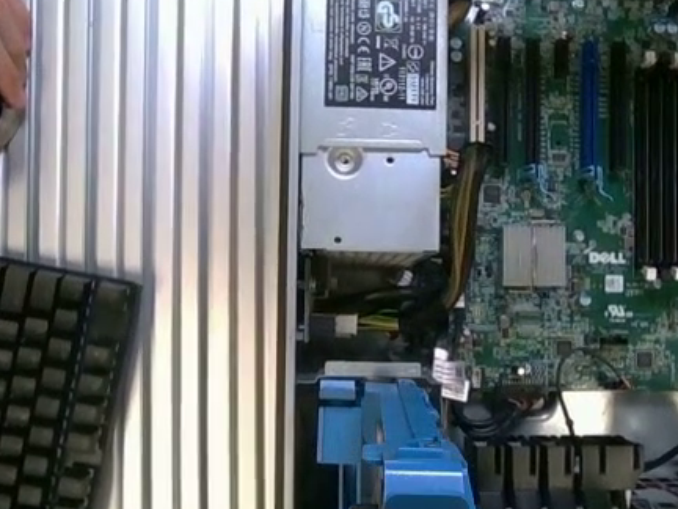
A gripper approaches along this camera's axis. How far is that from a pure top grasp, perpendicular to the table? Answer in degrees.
about 4 deg
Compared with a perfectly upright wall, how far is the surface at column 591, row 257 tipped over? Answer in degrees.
about 89 deg
